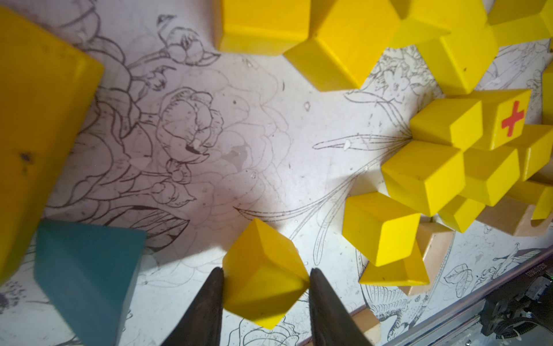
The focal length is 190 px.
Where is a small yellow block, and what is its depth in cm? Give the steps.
Pixel: (381, 224)
Opposite edges: (370, 261), (386, 196)
Apparent size = √((386 - 370)² + (261 - 196)²) = 67 px
Physical size ≈ 4.0 cm
Depth = focal length × physical size / apparent size = 190 × 4.0 / 67 = 11.3 cm
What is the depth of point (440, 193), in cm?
11.5
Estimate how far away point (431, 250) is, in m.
0.16
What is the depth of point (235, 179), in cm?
10.4
